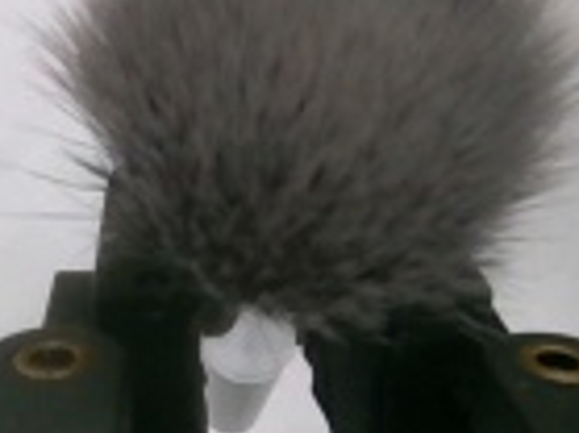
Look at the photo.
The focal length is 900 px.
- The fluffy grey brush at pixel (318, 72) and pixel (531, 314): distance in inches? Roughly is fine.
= 9
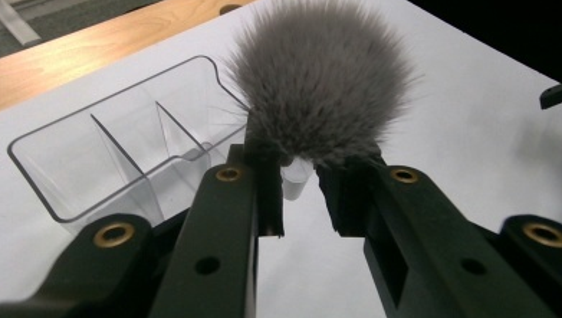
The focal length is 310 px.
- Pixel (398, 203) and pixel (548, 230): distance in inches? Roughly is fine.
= 1
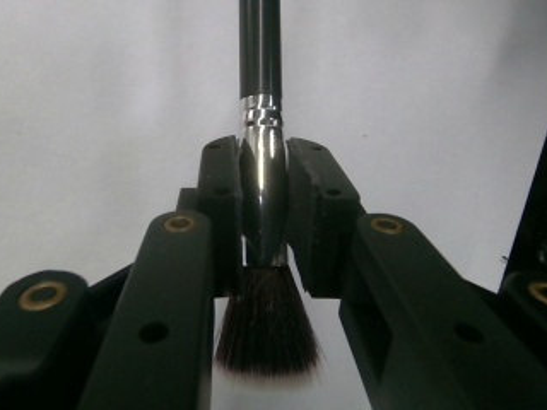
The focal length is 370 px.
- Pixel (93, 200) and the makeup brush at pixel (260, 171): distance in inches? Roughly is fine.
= 3
